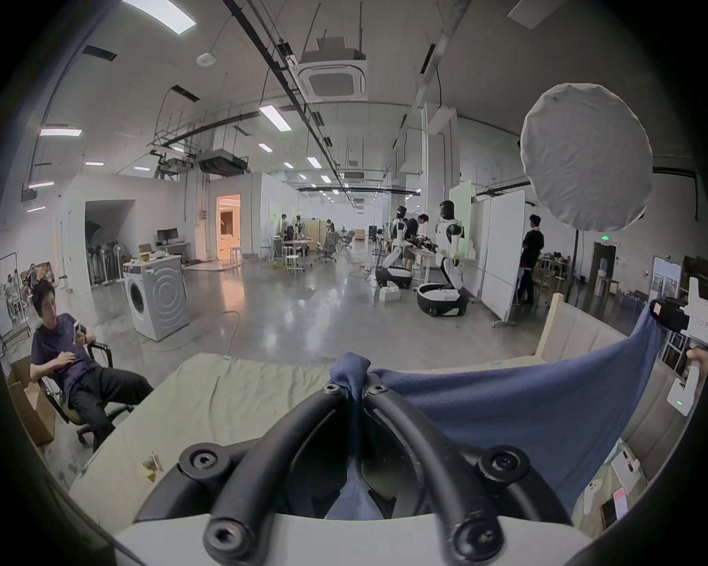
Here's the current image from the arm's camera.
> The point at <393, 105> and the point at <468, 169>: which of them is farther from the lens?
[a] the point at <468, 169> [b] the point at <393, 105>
a
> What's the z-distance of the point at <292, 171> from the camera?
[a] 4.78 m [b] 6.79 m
b
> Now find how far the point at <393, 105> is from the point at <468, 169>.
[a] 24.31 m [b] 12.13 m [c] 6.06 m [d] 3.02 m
d
